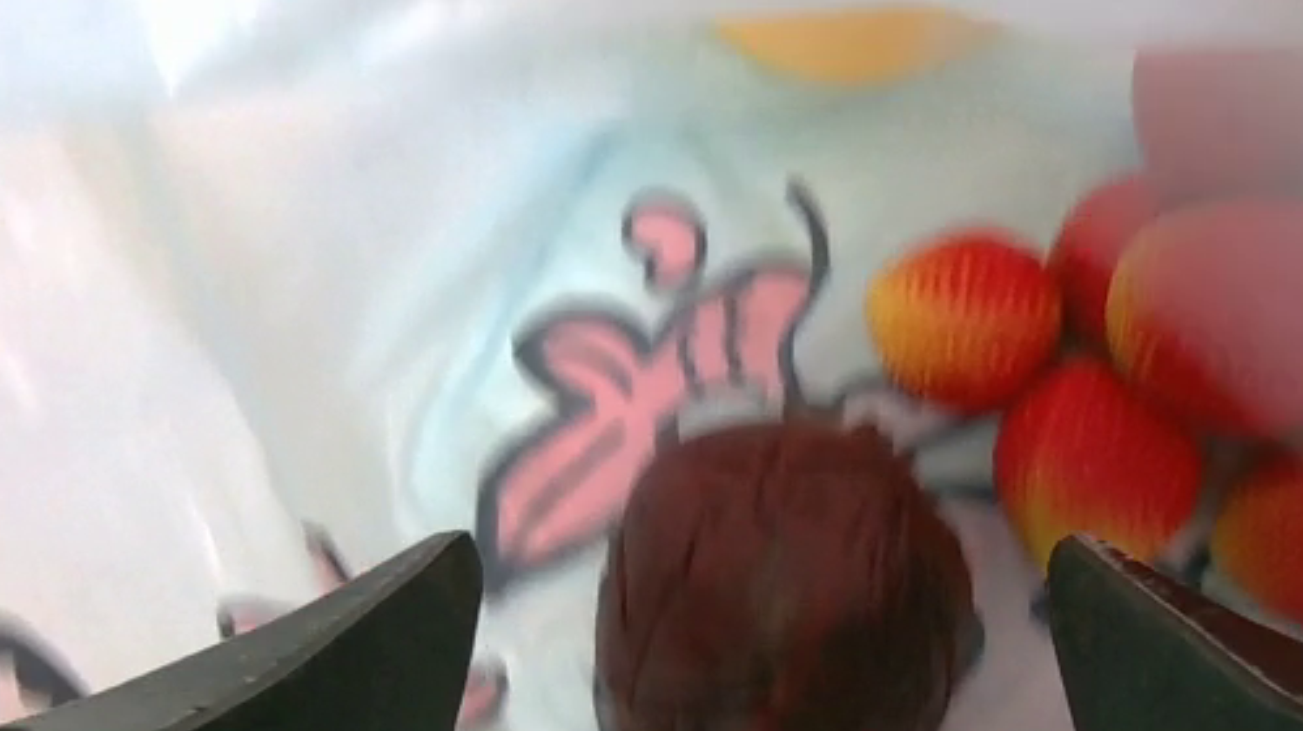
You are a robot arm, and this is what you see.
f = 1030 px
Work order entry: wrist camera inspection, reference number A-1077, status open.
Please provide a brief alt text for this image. A gripper reaches towards a round object on a patterned cloth.
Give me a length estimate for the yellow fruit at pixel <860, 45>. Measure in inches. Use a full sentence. At its longest, the yellow fruit at pixel <860, 45> measures roughly 2.4 inches.
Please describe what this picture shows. Two dark gripper fingers are positioned around a dark maroon round object on a pale cloth with a pink printed design, beside a group of red and yellow fruit-like objects.
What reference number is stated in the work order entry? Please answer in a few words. A-1077
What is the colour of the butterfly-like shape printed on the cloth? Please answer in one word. Pink
